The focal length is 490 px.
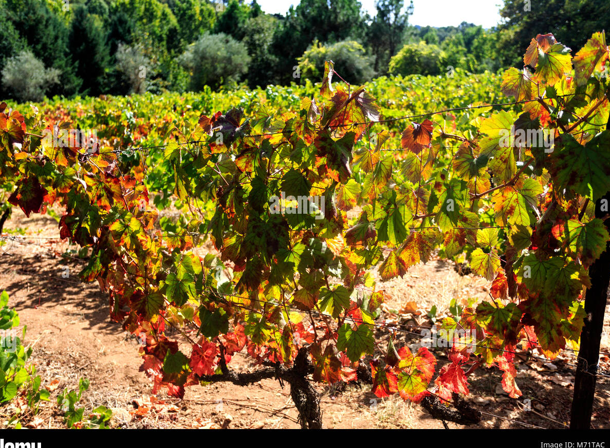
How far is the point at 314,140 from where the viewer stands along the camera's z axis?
164 centimetres

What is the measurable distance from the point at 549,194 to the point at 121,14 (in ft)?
164

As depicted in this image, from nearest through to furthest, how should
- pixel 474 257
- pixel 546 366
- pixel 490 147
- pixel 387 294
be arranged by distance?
pixel 490 147 < pixel 474 257 < pixel 546 366 < pixel 387 294

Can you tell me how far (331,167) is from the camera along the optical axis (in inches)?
62.1

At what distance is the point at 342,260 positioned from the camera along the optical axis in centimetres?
183

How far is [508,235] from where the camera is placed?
1.98 metres

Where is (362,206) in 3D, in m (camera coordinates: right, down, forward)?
(0.25, -0.08, 2.12)

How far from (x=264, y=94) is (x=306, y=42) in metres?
31.1

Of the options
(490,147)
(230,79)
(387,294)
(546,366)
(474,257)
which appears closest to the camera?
(490,147)

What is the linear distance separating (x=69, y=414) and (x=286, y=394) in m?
1.24

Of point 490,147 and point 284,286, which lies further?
point 284,286

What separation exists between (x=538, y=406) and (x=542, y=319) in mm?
1583

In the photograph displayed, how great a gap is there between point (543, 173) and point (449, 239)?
1.35 feet

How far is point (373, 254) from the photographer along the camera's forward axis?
5.96ft

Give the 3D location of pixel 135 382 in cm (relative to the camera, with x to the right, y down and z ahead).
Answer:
(-114, 106, 324)

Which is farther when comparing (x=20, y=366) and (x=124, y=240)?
(x=20, y=366)

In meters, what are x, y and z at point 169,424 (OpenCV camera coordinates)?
(-0.79, 1.17, 2.79)

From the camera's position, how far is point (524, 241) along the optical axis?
5.55 ft

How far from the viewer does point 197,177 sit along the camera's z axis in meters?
2.03

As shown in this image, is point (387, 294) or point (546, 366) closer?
point (546, 366)

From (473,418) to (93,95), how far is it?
41.0 meters

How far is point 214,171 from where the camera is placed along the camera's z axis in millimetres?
1900

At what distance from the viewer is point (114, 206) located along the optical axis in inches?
85.7
